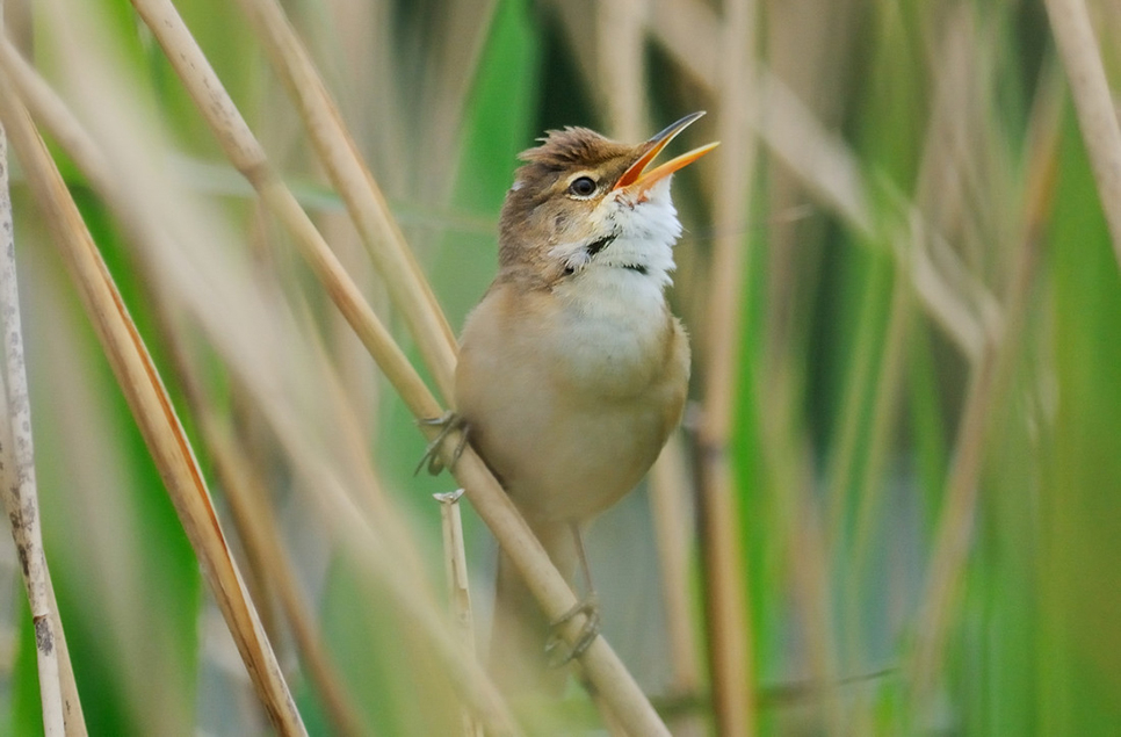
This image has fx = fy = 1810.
Seen from the camera, point (x=601, y=199) lies at a depth of 14.4 in.
Relative to the camera, the bird seen at (x=573, y=362) sits at a depth of 14.2 in.
Comparing how far point (x=368, y=71) and point (x=51, y=410) are from the camera, the nearer is point (x=51, y=410).
